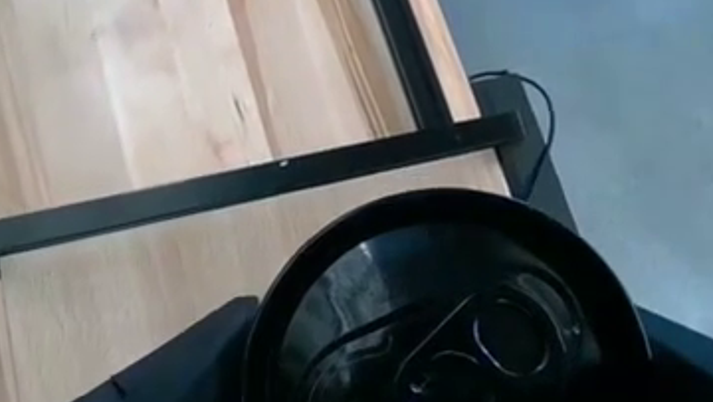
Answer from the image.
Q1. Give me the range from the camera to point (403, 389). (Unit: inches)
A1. 3.3 in

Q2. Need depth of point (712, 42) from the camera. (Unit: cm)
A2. 146.2 cm

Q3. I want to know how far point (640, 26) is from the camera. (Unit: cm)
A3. 146.0 cm

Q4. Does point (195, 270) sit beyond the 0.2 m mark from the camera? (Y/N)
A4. Y

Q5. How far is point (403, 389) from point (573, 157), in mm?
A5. 1362 mm

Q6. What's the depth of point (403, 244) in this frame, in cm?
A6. 8.9 cm

